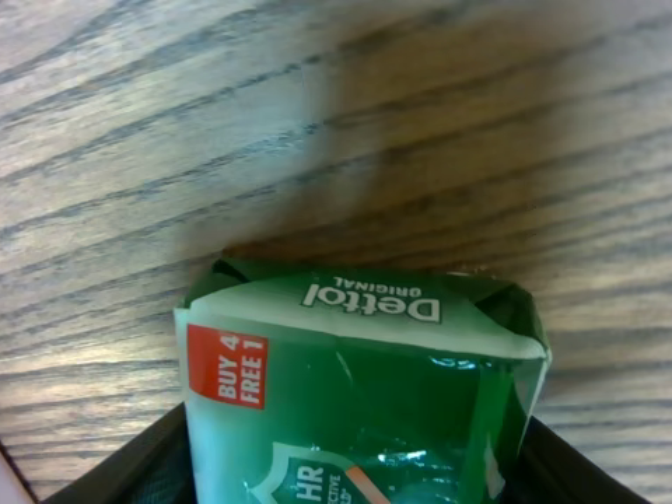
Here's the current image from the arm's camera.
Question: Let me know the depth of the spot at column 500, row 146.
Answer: approx. 7.5 centimetres

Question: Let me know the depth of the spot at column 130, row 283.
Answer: approx. 9.3 centimetres

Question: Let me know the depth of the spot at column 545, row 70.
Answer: approx. 6.9 centimetres

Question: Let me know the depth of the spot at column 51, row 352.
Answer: approx. 10.3 centimetres

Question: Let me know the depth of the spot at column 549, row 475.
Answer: approx. 6.2 centimetres

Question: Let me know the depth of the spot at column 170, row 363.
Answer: approx. 10.1 centimetres

